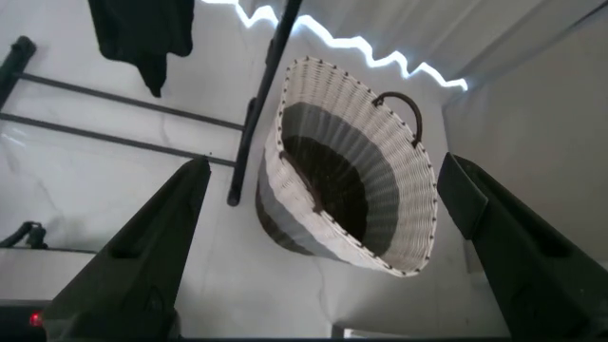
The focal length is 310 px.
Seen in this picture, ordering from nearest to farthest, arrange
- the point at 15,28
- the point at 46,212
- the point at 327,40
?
the point at 46,212 < the point at 15,28 < the point at 327,40

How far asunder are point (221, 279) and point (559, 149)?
1.127m

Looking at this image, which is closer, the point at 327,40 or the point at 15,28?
the point at 15,28

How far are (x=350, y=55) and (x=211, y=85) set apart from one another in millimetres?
614

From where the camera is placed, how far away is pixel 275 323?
0.899 m

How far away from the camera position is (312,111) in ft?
2.833

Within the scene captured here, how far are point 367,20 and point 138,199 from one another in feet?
3.368

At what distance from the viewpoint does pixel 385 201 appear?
0.847 metres

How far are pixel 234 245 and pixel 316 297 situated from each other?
30.4cm

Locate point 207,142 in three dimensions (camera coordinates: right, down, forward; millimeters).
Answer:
(-312, -98, 1021)

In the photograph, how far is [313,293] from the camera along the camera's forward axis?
37.91 inches

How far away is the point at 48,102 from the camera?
2.989ft

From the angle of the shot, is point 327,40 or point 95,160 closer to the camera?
point 95,160

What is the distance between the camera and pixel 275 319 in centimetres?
90.3

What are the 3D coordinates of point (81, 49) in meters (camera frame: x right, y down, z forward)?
(-0.718, -0.396, 0.992)

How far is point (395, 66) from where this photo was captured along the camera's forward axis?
1.382m

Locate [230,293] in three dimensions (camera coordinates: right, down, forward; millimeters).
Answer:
(-207, 353, 893)

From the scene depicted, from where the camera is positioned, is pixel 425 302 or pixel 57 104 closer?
pixel 57 104

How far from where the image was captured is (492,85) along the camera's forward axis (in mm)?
1253

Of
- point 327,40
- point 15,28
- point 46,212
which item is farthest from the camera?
point 327,40

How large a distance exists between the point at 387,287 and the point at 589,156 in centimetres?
72.6

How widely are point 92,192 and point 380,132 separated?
81.3cm

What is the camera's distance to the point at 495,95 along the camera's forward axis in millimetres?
1227
